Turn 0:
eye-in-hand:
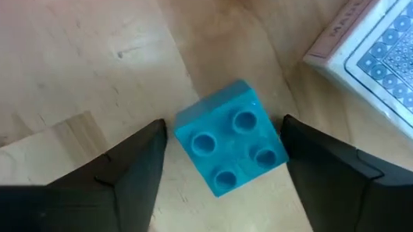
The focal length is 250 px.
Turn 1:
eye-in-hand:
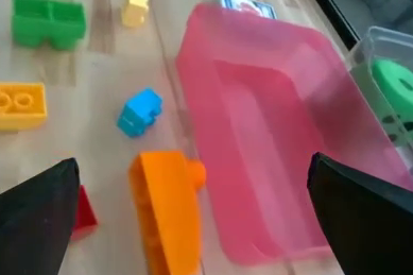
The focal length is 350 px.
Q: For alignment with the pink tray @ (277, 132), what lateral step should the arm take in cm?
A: 11.0 cm to the right
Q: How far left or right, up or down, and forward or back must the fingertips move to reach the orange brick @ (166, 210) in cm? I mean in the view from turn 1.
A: 1.3 cm to the left, then 9.3 cm down, then 10.9 cm forward
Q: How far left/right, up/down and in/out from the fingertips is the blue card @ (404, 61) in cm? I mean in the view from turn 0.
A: 6.0 cm to the right, then 3.4 cm up, then 1.0 cm back
